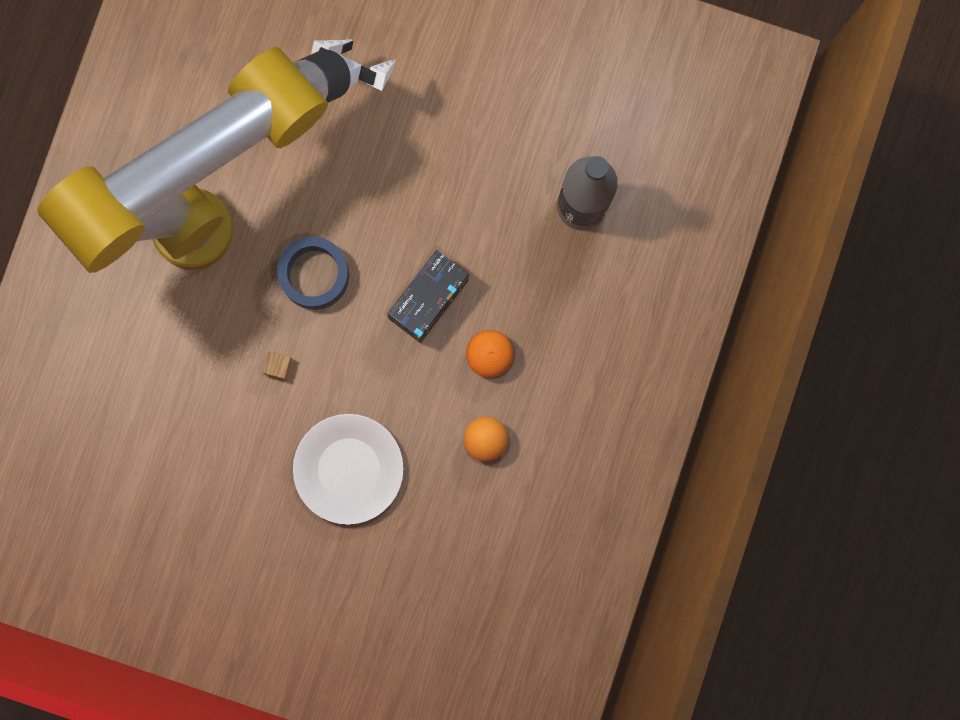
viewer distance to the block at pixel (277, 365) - 2.61m.
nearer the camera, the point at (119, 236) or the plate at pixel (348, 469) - The point at (119, 236).
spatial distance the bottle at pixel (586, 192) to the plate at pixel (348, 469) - 0.56m.
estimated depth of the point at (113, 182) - 2.22m.
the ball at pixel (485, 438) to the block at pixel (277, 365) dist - 0.33m.
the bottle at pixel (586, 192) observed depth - 2.44m.
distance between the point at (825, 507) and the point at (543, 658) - 0.96m.
